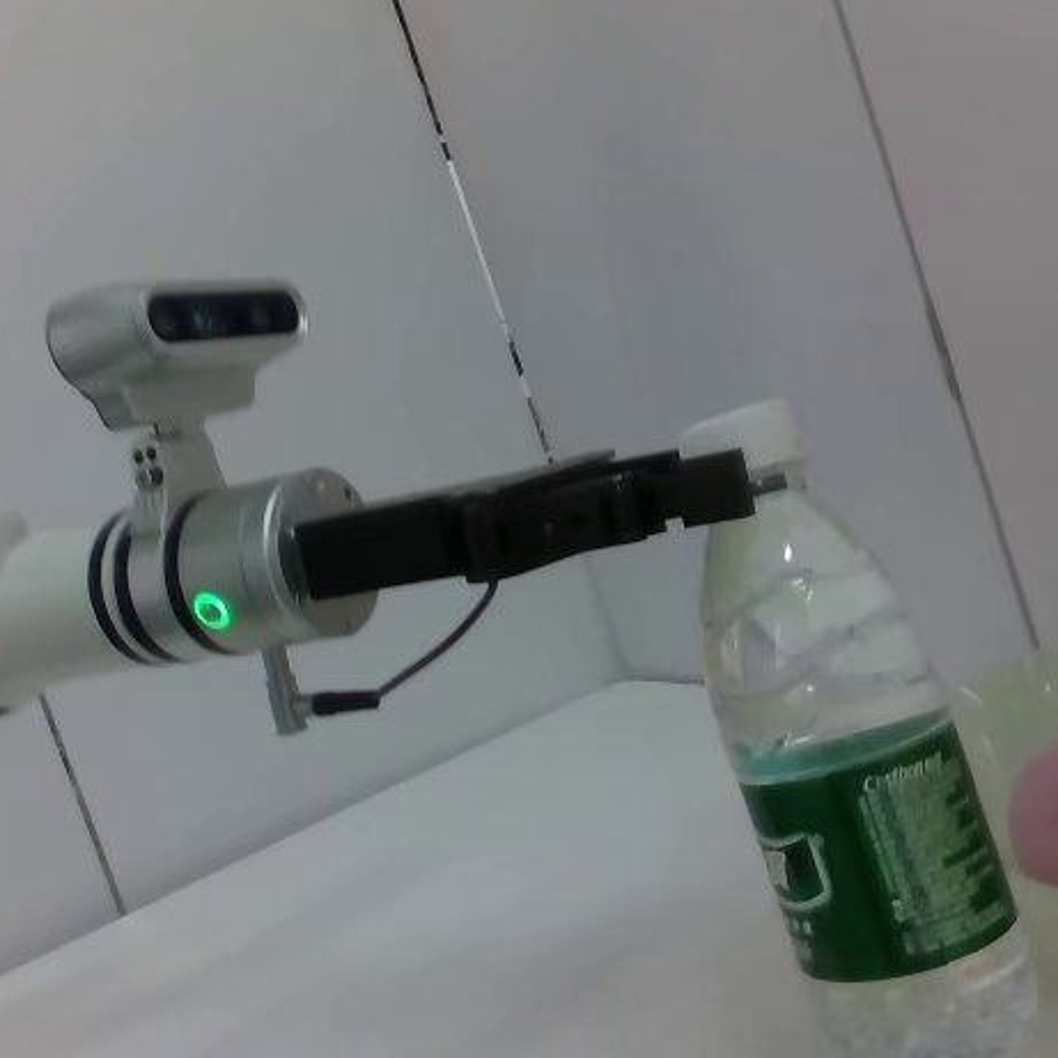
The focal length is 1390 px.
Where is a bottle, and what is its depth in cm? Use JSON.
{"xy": [845, 749], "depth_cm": 36.9}
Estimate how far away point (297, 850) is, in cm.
91.8
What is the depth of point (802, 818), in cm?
37.6
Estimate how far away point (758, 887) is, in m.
0.624
